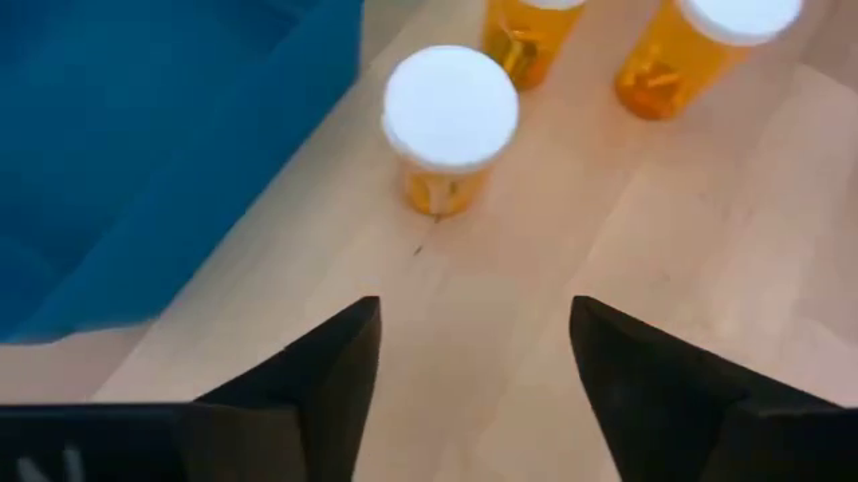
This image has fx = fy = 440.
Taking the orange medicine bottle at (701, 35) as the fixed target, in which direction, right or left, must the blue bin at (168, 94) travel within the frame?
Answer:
right
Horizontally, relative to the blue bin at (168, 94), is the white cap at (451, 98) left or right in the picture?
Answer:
right
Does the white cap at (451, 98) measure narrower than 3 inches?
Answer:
Yes.
